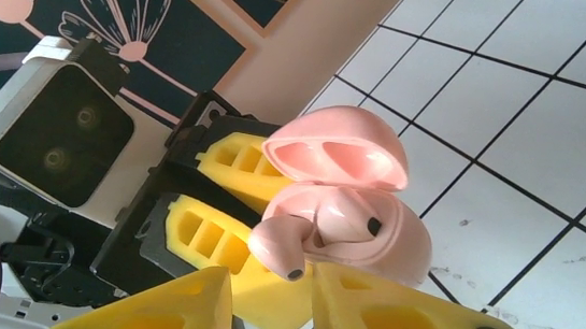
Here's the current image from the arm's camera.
1. For alignment with the lid, would you move the gripper left or right?
(a) right
(b) left
(a)
2. How far is the lid from me, looking through this camera?
(a) 37 millimeters
(b) 21 millimeters
(c) 64 millimeters
(d) 111 millimeters
(d)
3. the protruding earbud at (276,238) less than 31 millimeters from the end effector fingertips
(a) No
(b) Yes
(b)
4. Looking at the wrist feed, should the fingers be moved up or down to point at the lid?
(a) up
(b) down
(a)
